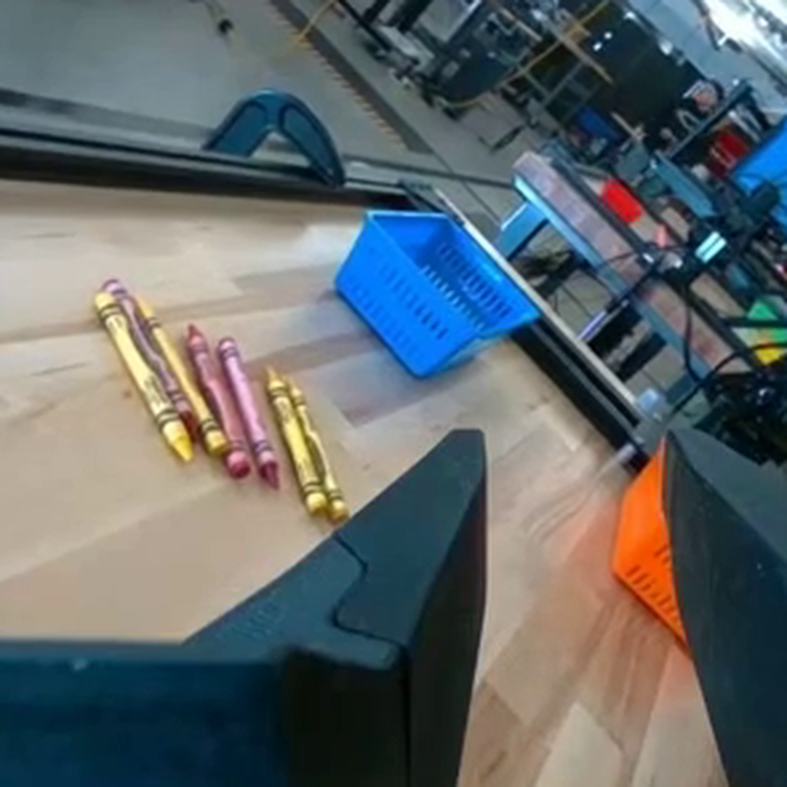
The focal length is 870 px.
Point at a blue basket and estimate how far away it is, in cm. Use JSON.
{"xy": [422, 281], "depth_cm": 54.8}
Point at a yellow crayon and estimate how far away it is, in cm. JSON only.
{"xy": [108, 305], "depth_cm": 38.0}
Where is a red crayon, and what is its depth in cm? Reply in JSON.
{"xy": [225, 345], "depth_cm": 42.1}
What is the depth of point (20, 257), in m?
0.37
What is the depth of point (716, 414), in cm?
75.1
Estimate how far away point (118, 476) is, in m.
0.32
